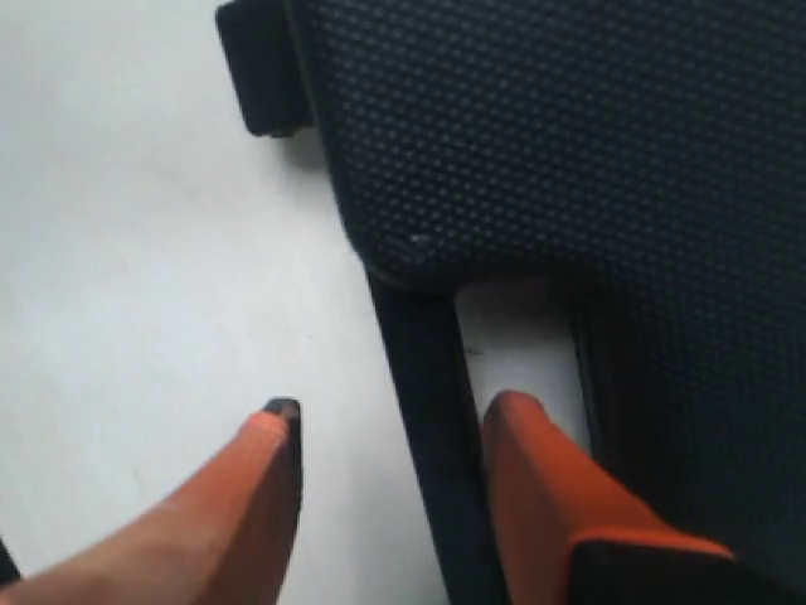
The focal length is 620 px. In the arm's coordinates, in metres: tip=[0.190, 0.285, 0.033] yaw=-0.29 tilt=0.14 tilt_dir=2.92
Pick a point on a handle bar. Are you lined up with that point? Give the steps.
Handle bar: at (416, 342)
Where the gripper would land: (400, 431)
Gap right in the picture ~ 0.003 m
Gap up in the picture ~ 0.020 m
Picture right, in the arm's axes = (cos(yaw), sin(yaw)) = (cos(-0.29), sin(-0.29)) = (0.958, -0.286)
Picture up, in the arm's axes = (-sin(yaw), cos(yaw)) = (0.286, 0.958)
Move = gap right * picture right + gap up * picture up = 0.003 * (0.958, -0.286) + 0.020 * (0.286, 0.958) = (0.009, 0.018) m
New position = tip + move = (0.190, 0.285) + (0.009, 0.018) = (0.199, 0.303) m
Length of the move = sqrt(0.009**2 + 0.018**2) = 0.02012 m
Lined up (within 0.02 m)? 0.02012 >= 0.02, so no
